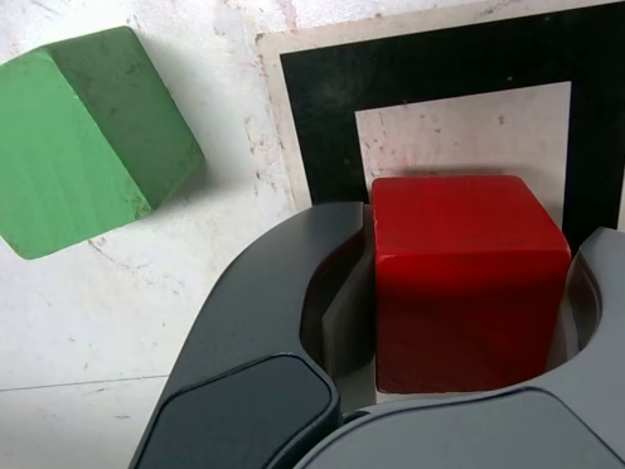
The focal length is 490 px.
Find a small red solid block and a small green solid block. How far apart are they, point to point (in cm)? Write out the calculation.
Small red solid block: pixel (470, 254), depth: about 9.9 cm
Small green solid block: pixel (76, 143), depth: about 10.8 cm
Offset in the image plane: about 8.9 cm
Depth offset = 10.8 - 9.9 = 0.9 cm
Distance = sqrt(offset in the image plane^2 + depth offset^2) = sqrt(8.9^2 + 0.9^2) = 8.9 cm
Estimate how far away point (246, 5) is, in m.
0.13
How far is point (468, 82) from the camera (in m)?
0.14
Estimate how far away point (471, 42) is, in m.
0.13
